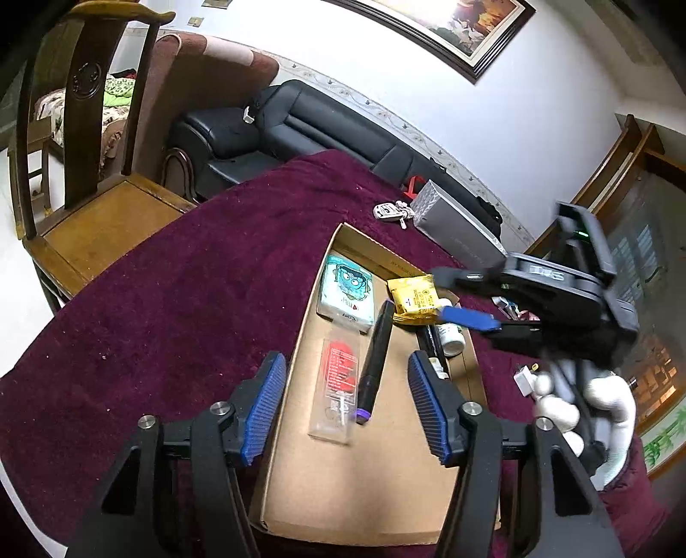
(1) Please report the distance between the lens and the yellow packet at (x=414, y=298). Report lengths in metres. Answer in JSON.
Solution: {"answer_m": 0.276}
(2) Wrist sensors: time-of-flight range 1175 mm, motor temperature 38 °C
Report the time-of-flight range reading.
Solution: The time-of-flight range reading is 1175 mm.
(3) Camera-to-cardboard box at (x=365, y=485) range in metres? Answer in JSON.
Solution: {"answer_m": 0.145}
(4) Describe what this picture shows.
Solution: A shallow cardboard tray holding a yellow packet, a black marker and other small items sits on a dark purple cloth, with black grippers in front of and beside it and a black sofa and wooden chair behind.
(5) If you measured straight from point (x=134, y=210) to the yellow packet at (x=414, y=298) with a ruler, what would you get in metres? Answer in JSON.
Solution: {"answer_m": 0.657}
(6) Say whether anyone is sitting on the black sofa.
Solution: No, it's unoccupied.
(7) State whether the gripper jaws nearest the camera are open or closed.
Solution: They are open.
